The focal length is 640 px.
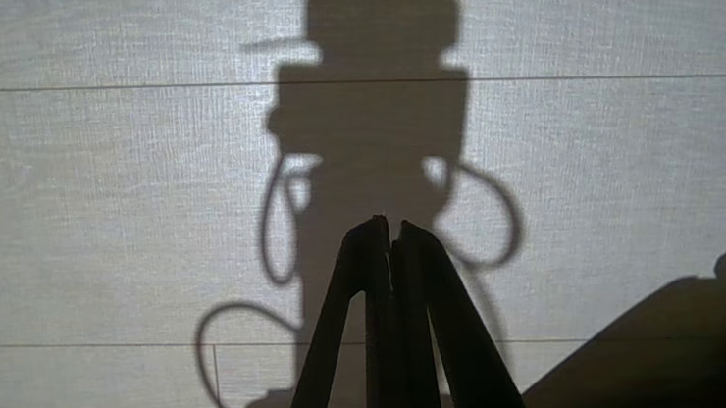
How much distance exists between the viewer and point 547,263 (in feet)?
1.58

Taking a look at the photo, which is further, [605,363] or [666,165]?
[605,363]

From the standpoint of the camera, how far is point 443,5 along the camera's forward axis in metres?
0.44

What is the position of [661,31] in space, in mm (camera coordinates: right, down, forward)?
(198, -113, 446)

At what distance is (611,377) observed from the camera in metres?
0.50

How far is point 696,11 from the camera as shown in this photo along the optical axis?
443mm

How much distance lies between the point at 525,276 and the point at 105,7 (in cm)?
35.0

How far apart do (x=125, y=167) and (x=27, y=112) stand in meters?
0.08

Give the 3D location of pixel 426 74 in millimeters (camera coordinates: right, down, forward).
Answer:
(43, -87, 449)

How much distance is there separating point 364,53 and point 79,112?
202 millimetres

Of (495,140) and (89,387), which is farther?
(89,387)

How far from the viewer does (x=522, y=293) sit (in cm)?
48.5

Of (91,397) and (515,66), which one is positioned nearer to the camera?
(515,66)

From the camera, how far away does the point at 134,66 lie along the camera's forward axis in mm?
443

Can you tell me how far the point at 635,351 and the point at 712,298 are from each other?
68 mm

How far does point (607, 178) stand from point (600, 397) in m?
0.18

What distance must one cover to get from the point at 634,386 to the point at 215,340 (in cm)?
33.3

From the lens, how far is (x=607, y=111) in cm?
45.7

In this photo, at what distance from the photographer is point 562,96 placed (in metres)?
0.45

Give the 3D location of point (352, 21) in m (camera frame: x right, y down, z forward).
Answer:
(-0.007, -0.120, 0.440)

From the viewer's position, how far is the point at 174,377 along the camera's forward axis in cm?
49.6
